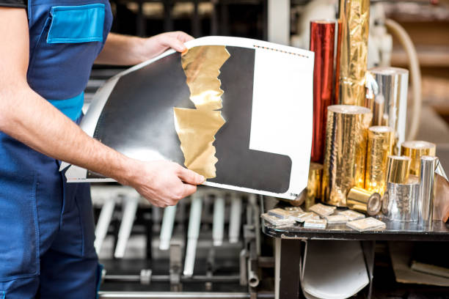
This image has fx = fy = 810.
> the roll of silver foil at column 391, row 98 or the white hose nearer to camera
Between the roll of silver foil at column 391, row 98 and the white hose, the one that comes first in depth is the roll of silver foil.
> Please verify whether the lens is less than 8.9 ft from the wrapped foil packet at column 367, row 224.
yes
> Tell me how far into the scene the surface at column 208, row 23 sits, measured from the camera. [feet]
From the viewpoint of this photo, the surface at column 208, row 23 is 7.3 ft away.
